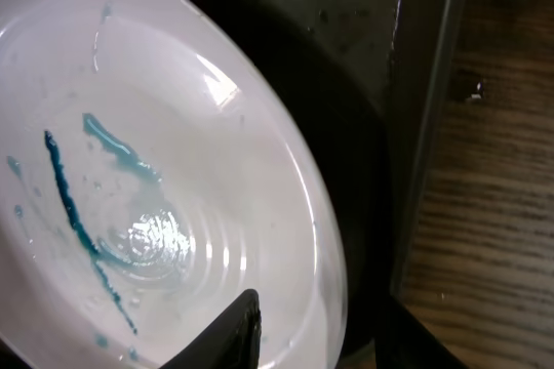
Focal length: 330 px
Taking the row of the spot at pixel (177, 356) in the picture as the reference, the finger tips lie above it.
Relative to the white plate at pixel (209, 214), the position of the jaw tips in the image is lower.
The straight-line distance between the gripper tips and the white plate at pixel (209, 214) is 0.05 m.
